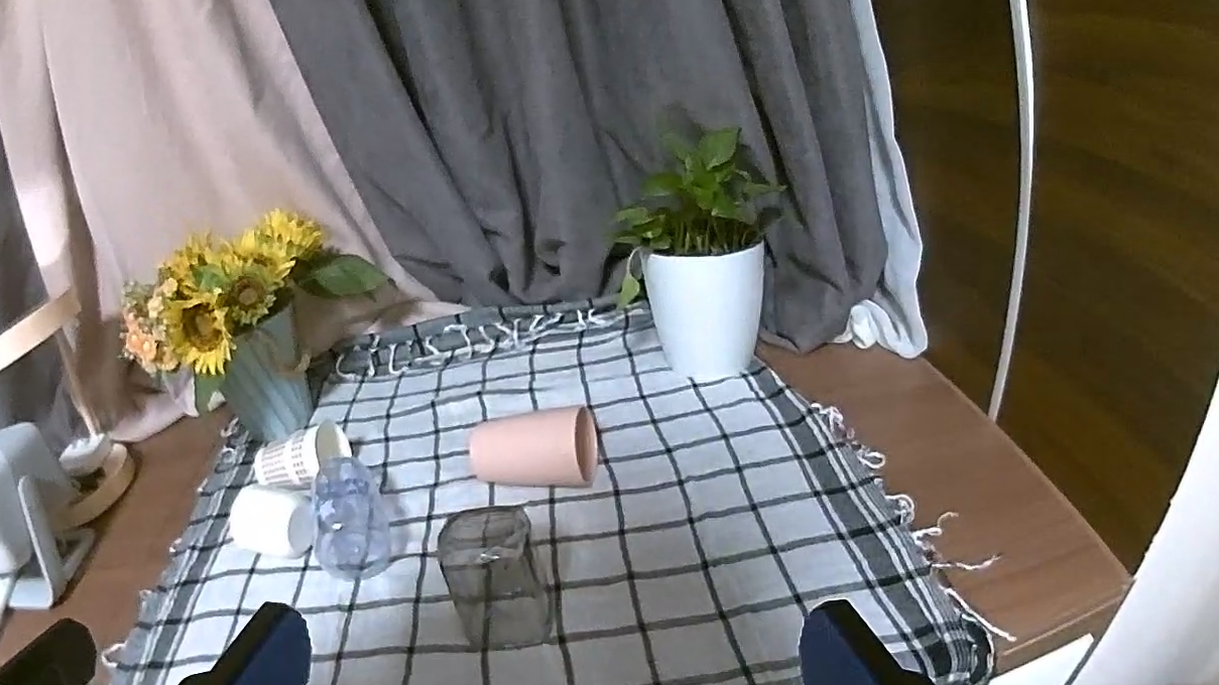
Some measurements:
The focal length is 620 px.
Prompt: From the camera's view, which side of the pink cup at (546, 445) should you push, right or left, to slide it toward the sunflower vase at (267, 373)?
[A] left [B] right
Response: B

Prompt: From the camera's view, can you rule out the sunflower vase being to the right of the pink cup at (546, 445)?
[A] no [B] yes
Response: B

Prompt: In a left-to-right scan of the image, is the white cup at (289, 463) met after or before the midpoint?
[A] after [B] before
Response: B

